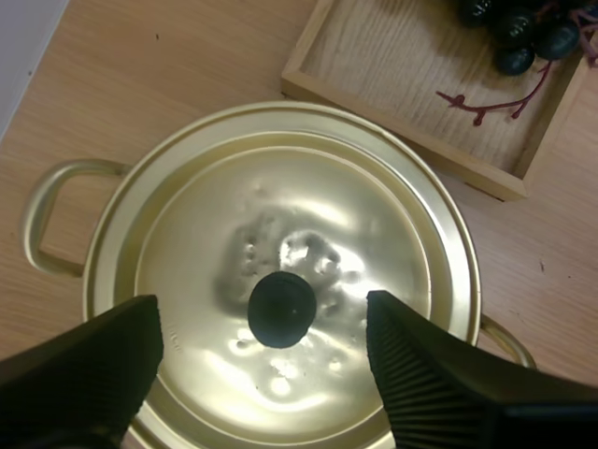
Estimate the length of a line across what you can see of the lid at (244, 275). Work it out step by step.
True span ≈ 16.9 cm
Opposite edges: (86, 275), (477, 275)
Span in the image = 477 − 86 = 391 px
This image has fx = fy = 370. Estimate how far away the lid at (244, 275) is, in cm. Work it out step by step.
Distance from the camera = focal length × true span / span in the image = 370 × 16.9 / 391 = 16.0 cm
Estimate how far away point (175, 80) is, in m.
0.231
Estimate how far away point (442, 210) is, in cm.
16.0
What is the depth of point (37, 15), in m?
0.217
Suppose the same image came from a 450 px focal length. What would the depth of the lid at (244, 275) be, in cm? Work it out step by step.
Distance from the camera = focal length × true span / span in the image = 450 × 16.9 / 391 = 19.5 cm
